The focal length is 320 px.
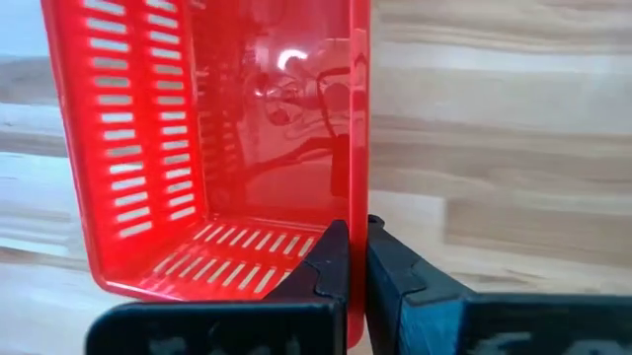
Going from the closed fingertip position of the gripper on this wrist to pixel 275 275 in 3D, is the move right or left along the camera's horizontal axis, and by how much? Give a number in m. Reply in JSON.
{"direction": "left", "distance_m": 0.035}

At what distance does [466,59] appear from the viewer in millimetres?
215

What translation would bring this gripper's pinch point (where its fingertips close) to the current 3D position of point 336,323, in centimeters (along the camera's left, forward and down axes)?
(0.9, -7.3, -0.2)

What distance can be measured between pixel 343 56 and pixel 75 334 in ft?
1.090

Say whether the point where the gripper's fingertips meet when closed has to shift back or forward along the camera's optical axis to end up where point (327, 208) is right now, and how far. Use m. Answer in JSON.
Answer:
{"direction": "forward", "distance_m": 0.096}

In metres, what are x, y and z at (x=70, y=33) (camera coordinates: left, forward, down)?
(0.113, 0.142, -0.065)

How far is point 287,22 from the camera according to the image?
7.72 inches

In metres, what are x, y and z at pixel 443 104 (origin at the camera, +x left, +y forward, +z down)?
(-0.083, 0.218, -0.051)

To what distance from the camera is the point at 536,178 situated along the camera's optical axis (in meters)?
0.208

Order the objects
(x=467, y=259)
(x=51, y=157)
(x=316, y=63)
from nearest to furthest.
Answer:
(x=316, y=63) < (x=467, y=259) < (x=51, y=157)

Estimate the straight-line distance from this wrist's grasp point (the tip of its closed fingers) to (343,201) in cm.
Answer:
9.4

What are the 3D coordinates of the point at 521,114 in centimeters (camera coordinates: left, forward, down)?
(-13.1, 20.9, -4.2)

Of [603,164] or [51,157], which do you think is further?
[51,157]

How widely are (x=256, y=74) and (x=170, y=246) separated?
0.118 m

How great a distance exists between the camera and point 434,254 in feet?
0.729

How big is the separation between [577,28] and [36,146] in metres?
0.438

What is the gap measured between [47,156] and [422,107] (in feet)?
1.070

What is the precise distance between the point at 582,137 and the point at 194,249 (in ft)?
0.822

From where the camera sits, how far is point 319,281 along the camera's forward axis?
6.5cm

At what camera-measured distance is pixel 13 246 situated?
11.76 inches

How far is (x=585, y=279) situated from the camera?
0.670 ft

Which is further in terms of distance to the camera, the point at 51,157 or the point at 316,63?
the point at 51,157

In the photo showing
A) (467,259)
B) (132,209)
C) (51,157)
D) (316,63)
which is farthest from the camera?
(51,157)

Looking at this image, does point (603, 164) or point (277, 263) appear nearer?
point (277, 263)

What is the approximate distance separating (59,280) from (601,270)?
427 millimetres

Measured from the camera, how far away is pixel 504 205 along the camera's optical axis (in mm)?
213

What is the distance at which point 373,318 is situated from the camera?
8.0 centimetres
